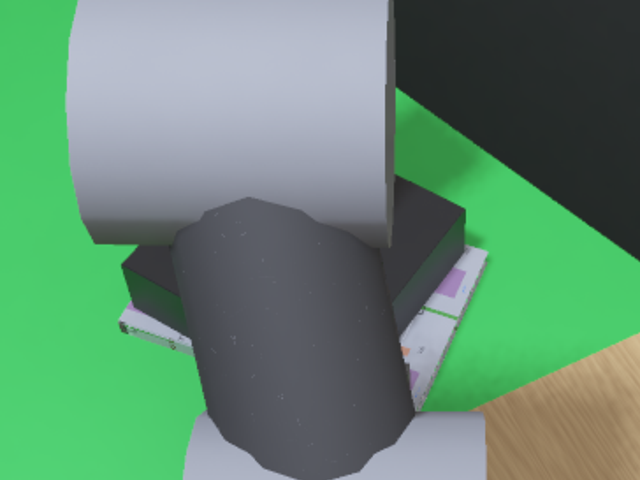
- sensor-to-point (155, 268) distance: 1.02 m
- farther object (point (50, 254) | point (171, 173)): point (50, 254)
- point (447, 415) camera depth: 0.55 m
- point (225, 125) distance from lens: 0.50 m
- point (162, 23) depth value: 0.51 m
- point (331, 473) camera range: 0.52 m
